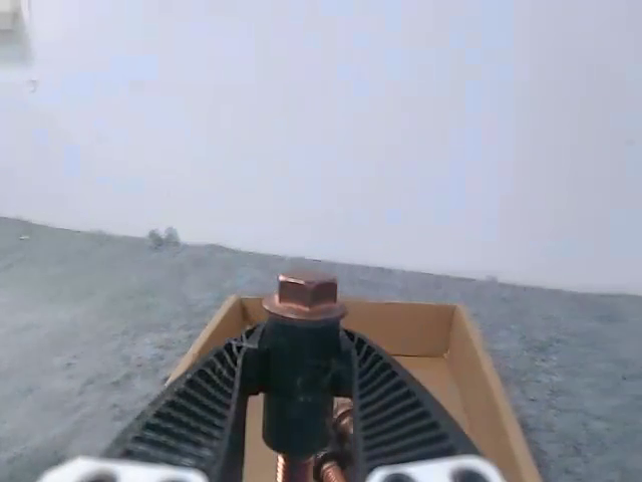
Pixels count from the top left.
Of pixel <222, 393> and pixel <620, 247>, the one with the larger depth is pixel <620, 247>.
From where the picture was taken, the pale wall at <400, 121> is about 43.1 cm away.
The distance between the camera and pixel <535, 190> comes out to 41.2 cm.
The 3D distance between pixel <145, 452> and the pale wall at <400, 121> comes to 39.8 cm.
From pixel <304, 164> to pixel <535, 190> it is 22.5 cm.
Given pixel <204, 371> and pixel <145, 452>, the farther one from the lens is pixel <204, 371>.
